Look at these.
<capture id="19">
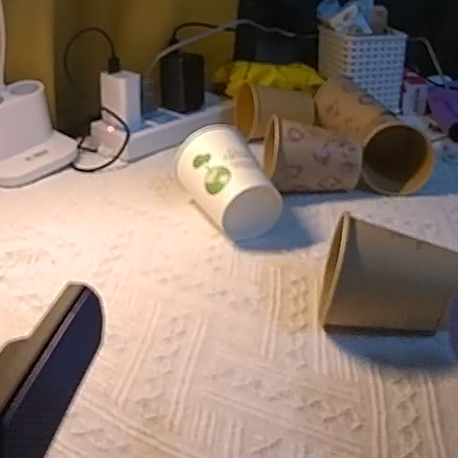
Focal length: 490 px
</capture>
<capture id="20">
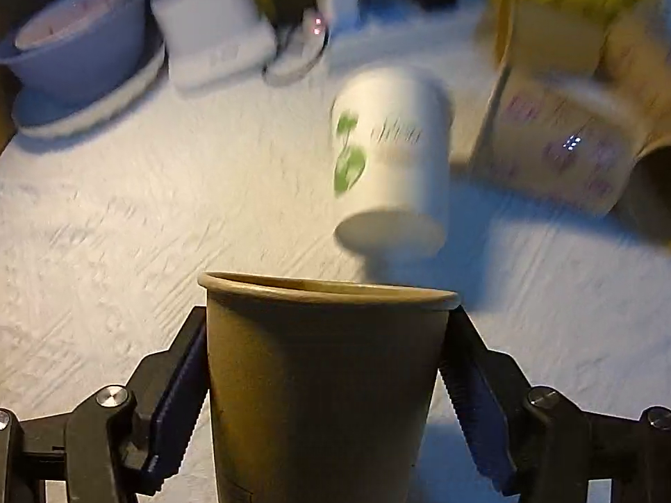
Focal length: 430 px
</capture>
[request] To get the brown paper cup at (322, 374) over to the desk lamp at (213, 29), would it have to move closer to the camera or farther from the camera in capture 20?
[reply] farther
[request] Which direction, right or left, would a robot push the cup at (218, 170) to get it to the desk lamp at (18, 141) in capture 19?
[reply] left
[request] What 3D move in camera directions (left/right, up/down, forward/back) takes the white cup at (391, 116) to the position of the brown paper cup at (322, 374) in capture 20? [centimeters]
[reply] left: 3.2 cm, down: 7.5 cm and back: 12.2 cm
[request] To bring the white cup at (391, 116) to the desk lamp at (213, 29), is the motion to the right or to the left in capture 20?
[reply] left
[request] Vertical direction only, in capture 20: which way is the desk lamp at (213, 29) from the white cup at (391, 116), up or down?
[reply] up
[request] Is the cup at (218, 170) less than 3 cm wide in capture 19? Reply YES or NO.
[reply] NO
